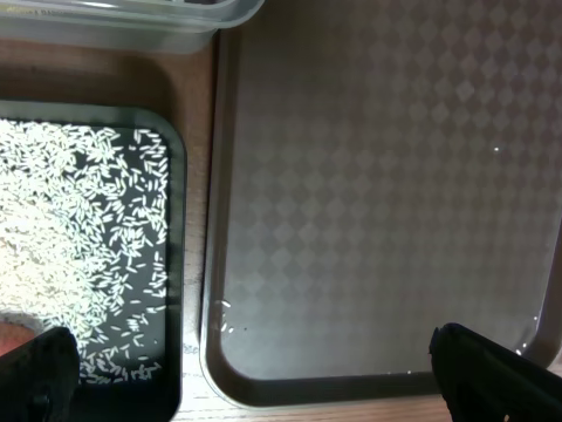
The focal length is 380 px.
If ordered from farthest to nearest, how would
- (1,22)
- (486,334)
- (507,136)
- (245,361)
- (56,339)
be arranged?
(486,334) > (507,136) > (245,361) > (1,22) > (56,339)

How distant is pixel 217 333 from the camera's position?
0.257m

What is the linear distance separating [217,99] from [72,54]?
0.280 ft

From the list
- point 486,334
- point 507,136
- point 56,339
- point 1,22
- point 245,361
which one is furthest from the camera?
point 486,334

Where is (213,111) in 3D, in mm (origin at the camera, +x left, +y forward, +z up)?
(42, 232, 61)

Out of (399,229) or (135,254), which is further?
(399,229)

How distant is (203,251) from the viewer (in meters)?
0.245

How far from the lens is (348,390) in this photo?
28.9 centimetres

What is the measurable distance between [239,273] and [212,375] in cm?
7.2

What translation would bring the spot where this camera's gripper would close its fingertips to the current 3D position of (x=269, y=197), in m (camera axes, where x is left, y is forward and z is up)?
(0.000, 0.157, 0.043)

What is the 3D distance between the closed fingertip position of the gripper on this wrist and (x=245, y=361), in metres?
0.187

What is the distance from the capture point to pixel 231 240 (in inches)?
9.81

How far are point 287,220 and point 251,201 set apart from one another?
29mm

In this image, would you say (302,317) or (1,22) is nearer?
(1,22)

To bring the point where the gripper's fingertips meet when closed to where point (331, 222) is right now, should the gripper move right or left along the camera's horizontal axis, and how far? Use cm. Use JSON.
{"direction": "right", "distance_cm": 4.3}

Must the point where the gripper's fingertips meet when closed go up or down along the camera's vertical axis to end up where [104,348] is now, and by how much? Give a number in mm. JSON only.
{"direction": "down", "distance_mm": 55}

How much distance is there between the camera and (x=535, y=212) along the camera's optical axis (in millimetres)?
315

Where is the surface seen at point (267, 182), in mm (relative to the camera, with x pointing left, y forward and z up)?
(9, 250, 19)

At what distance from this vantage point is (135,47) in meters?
0.214

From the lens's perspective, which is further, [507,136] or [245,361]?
[507,136]

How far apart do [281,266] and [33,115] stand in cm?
17.7

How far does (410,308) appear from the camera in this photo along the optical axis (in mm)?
298

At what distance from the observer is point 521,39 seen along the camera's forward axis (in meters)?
0.285

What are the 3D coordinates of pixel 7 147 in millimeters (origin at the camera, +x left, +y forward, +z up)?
(154, 201, 36)

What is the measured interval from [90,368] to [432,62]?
12.07 inches

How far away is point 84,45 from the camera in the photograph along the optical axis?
0.676 feet

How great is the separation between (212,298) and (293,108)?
0.135 metres
